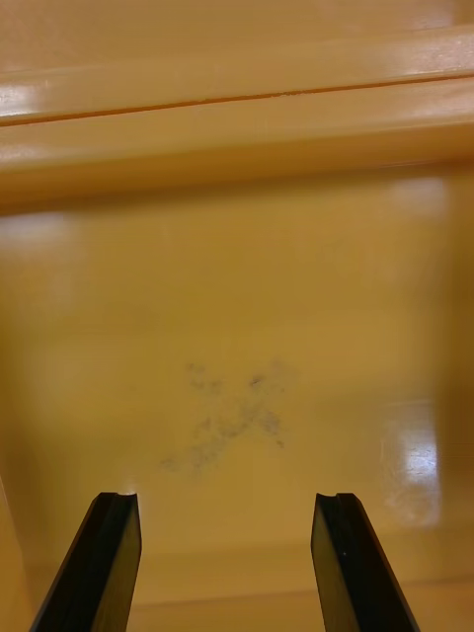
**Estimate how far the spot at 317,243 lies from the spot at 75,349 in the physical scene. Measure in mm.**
Estimated: 145 millimetres.

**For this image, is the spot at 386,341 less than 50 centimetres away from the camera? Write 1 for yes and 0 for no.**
1

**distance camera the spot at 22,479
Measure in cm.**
23.6 centimetres or so.

